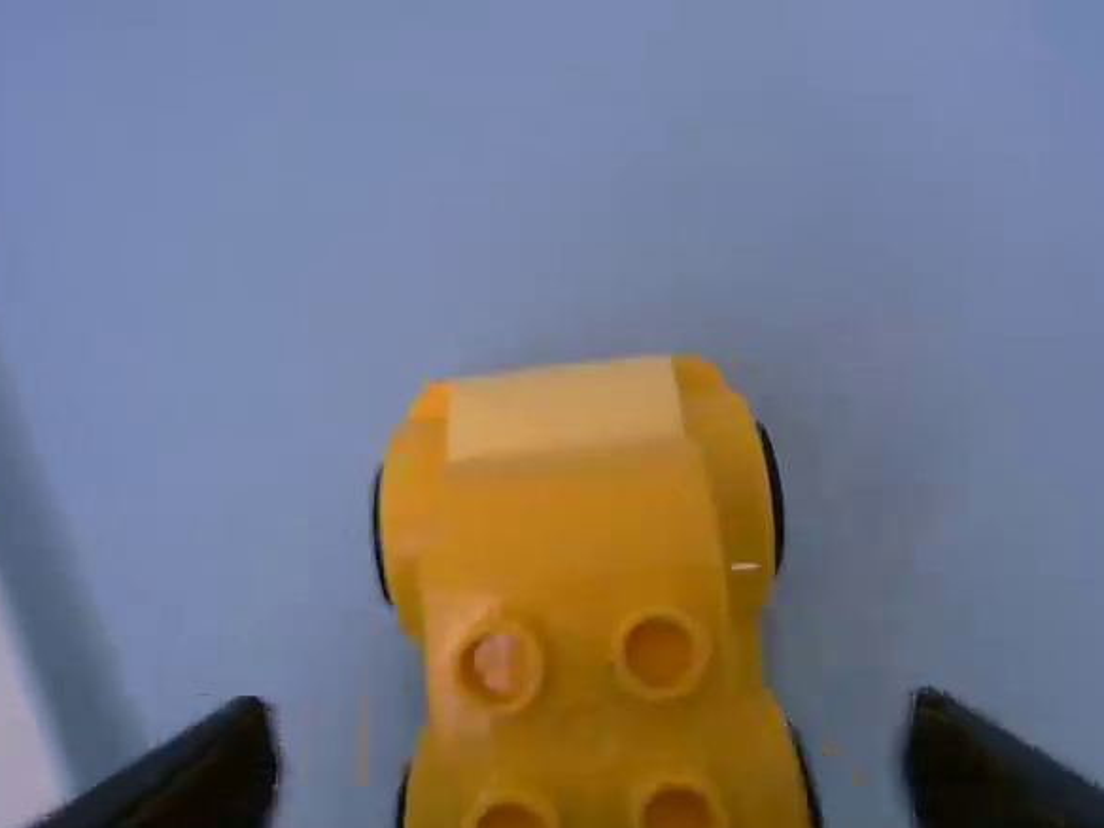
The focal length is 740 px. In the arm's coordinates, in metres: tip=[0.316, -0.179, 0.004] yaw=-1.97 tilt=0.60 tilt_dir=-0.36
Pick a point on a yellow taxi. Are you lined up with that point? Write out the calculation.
Yellow taxi: pixel (569, 551)
Going straight down, the gripper lands at: (587, 734)
Error right in the image ≈ -0.001 m
Error up in the image ≈ 0.023 m
Image right, in the arm's axes = (cos(yaw), sin(yaw)) = (cos(-1.97), sin(-1.97)) = (-0.389, -0.921)
Image up, in the arm's axes = (-sin(yaw), cos(yaw)) = (0.921, -0.389)
Move = error right · image right + error up · image up = -0.001 · (-0.389, -0.921) + 0.023 · (0.921, -0.389) = (0.022, -0.008) m
New position = tip + move = (0.316, -0.179) + (0.022, -0.008) = (0.338, -0.187) m
Length of the move = √(0.022² + (-0.008)²) = 0.023 m
Lined up (within 0.02 m)? 0.023 ≥ 0.02, so no
